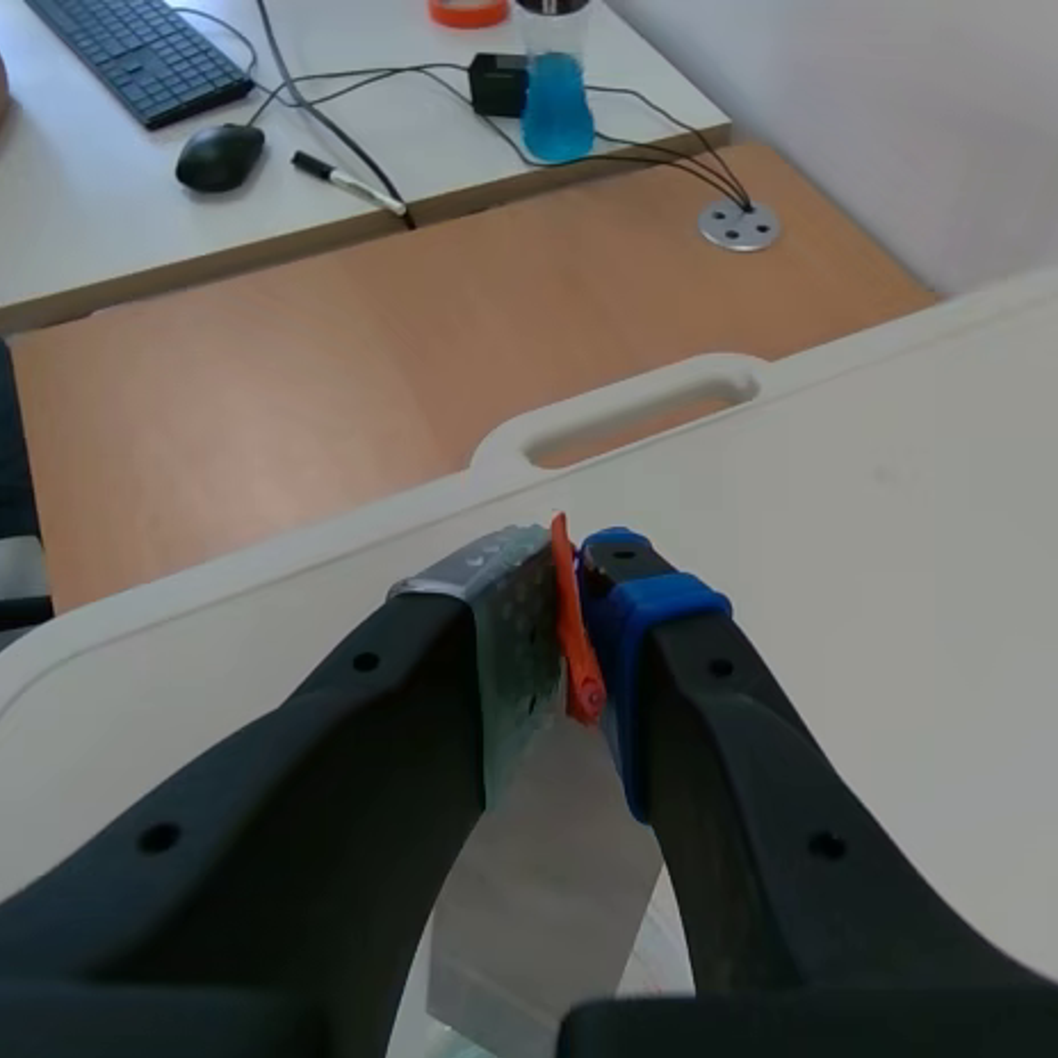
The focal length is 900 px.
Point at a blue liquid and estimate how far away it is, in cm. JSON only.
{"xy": [559, 115], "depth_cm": 82.7}
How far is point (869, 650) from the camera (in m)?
0.30
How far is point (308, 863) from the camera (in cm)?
7.3
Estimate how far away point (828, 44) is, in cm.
76.3
